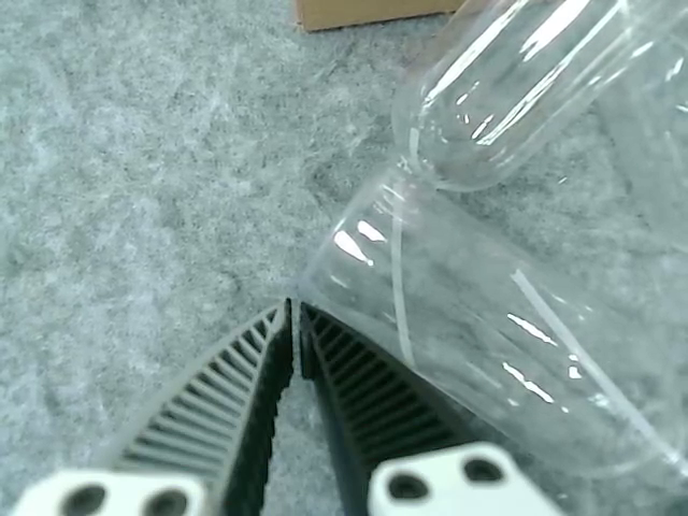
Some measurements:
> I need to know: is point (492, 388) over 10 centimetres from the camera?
yes
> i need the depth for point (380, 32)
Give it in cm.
around 15.5 centimetres
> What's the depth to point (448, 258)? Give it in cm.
around 14.2 centimetres
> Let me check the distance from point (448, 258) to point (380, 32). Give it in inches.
around 3.0 inches
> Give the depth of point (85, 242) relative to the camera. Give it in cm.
around 15.4 centimetres
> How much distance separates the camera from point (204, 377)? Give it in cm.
around 10.1 centimetres
